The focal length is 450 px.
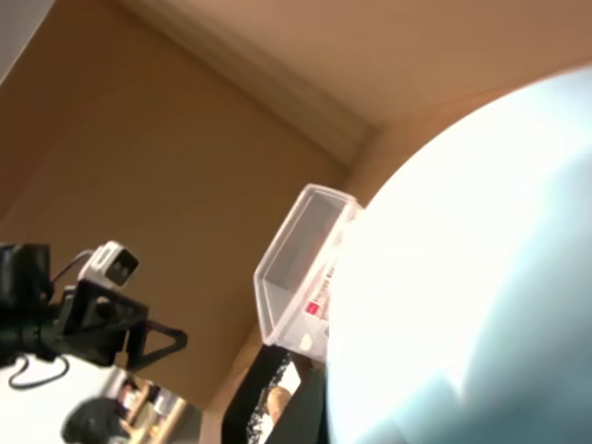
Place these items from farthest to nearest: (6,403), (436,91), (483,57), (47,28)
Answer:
(6,403) > (47,28) > (436,91) > (483,57)

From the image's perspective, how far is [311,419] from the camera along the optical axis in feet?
0.227

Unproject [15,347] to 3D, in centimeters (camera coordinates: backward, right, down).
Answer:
(-50.7, -30.0, 13.6)

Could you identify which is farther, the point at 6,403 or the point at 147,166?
the point at 6,403

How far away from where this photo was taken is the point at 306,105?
1.042 m

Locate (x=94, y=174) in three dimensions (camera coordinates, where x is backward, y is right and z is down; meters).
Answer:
(-1.028, -0.440, -0.103)

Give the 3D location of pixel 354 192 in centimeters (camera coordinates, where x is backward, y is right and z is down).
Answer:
(-89.5, 11.9, -5.8)

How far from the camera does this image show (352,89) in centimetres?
84.9

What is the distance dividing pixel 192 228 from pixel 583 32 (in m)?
0.862

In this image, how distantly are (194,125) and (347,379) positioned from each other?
101.6 cm

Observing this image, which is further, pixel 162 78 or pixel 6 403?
pixel 6 403

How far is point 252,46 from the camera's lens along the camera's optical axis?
964 millimetres

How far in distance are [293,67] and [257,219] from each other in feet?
1.151

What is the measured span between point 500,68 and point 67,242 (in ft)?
3.094

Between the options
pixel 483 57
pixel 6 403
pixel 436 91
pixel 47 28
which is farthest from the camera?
pixel 6 403

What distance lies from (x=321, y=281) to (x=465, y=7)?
1.003 feet

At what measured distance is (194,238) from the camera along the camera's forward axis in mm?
1056

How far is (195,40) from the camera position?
1.022 metres

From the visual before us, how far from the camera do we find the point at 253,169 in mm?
1057

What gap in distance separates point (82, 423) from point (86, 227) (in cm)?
195.0

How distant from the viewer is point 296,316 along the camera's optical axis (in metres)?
0.462

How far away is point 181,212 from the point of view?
1.049 m
